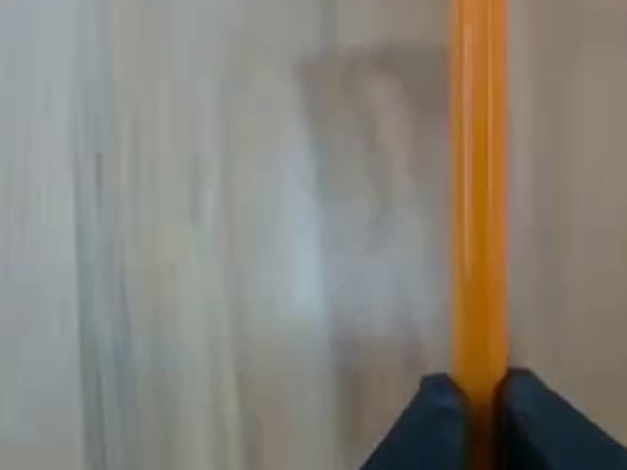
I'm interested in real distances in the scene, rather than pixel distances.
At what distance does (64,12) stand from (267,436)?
0.095 m

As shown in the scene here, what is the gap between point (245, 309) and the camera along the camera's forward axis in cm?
14.3

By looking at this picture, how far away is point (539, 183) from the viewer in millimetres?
128

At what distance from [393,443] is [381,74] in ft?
0.260

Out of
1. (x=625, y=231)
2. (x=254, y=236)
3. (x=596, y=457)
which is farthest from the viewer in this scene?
(x=254, y=236)

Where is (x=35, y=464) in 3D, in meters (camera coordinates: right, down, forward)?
(-0.056, 0.047, 0.155)

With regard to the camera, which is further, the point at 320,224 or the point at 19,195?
the point at 19,195

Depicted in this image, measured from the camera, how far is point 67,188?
157mm

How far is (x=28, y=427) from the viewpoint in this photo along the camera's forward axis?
15.6 cm

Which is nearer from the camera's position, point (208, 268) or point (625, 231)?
point (625, 231)

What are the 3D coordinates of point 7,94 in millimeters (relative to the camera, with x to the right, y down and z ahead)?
(-62, -29, 163)

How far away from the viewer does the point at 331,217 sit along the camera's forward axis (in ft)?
0.458

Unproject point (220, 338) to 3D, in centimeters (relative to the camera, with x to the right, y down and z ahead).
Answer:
(-1.8, 2.0, 14.5)

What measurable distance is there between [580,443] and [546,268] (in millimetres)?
55

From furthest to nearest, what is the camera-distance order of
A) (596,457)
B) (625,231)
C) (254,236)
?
(254,236) → (625,231) → (596,457)

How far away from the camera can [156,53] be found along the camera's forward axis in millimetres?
153

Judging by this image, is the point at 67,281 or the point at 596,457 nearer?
the point at 596,457

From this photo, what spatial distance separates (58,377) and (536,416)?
104mm

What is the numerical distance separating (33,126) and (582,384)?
0.394ft

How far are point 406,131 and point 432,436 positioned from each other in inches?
2.74

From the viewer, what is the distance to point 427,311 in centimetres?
13.3

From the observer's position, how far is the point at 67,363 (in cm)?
15.4

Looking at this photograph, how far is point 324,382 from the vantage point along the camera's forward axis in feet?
0.451
